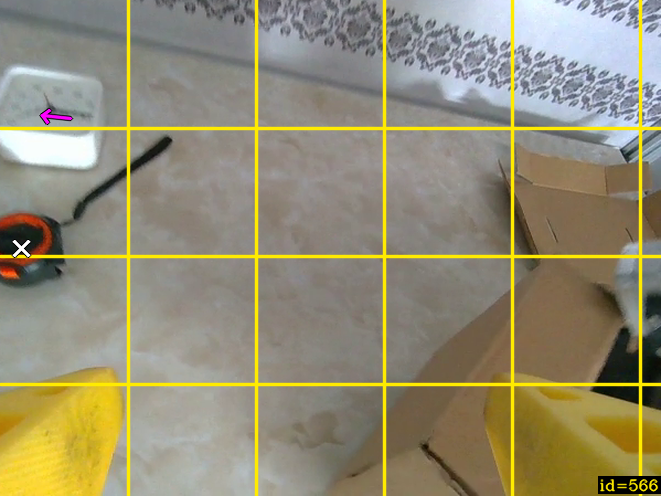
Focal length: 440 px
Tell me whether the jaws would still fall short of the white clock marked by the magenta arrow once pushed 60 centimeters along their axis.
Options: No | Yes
No

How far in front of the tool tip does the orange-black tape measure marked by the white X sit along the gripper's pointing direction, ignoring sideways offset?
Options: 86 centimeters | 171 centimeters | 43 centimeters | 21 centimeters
21 centimeters

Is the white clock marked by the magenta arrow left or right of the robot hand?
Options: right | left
left

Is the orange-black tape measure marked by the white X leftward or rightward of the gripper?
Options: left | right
left

